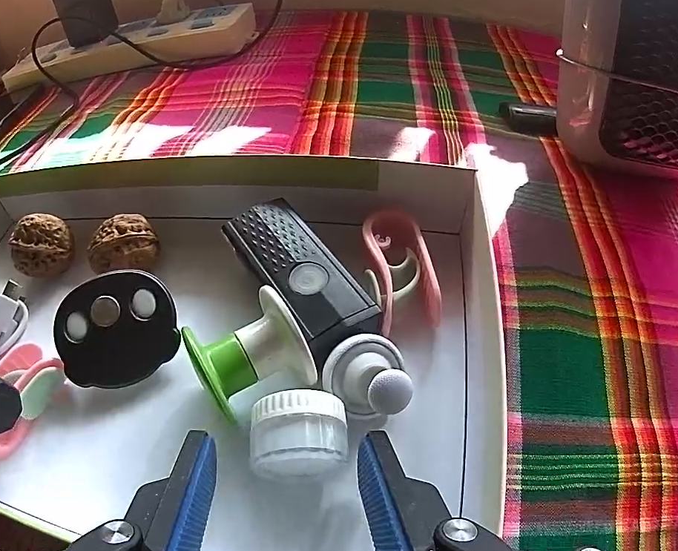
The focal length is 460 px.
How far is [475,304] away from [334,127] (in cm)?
14.2

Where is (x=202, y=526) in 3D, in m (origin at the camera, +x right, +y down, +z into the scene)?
(-0.030, 0.057, 0.089)

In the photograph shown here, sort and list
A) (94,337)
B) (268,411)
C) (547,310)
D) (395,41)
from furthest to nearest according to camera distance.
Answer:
1. (395,41)
2. (547,310)
3. (94,337)
4. (268,411)

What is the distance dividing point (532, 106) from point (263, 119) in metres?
0.17

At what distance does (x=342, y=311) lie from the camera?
0.14m

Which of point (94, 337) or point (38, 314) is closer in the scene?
point (94, 337)

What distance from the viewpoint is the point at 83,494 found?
0.12 meters

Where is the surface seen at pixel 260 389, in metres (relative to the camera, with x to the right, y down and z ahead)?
(-0.026, 0.038, 0.147)

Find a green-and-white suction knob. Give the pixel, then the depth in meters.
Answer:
[245, 351], 0.127 meters

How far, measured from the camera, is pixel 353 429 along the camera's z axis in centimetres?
13.6

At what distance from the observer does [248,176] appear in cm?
17.9

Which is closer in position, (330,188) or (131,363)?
(131,363)

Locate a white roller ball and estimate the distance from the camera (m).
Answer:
(372, 377), 0.127 m

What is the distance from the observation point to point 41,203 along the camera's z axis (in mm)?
200

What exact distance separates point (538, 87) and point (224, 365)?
30.1 cm

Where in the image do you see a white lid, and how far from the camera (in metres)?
(298, 405), 0.115 metres

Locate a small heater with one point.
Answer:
(649,62)

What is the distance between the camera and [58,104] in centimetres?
32.1

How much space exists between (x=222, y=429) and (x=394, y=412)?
0.187 feet

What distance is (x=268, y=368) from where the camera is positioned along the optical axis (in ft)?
0.42

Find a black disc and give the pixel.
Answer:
(114, 327)

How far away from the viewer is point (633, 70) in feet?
0.57
